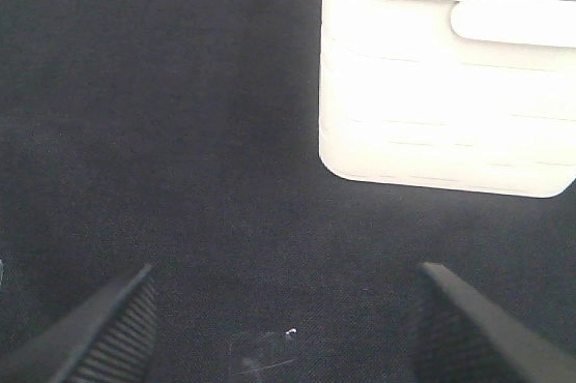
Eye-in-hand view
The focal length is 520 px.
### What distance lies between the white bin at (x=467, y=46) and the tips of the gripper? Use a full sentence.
Measured from the fingertips, the white bin at (x=467, y=46) is 0.244 metres away.

